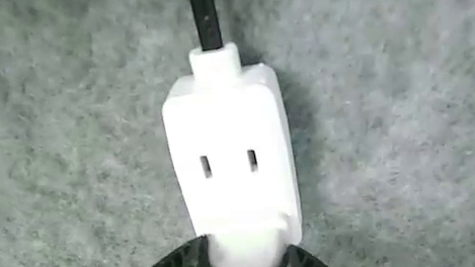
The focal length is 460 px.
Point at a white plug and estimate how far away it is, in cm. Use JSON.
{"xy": [224, 112], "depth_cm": 10.3}
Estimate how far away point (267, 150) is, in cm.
10.8
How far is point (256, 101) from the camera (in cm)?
10.1
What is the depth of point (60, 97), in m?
0.13
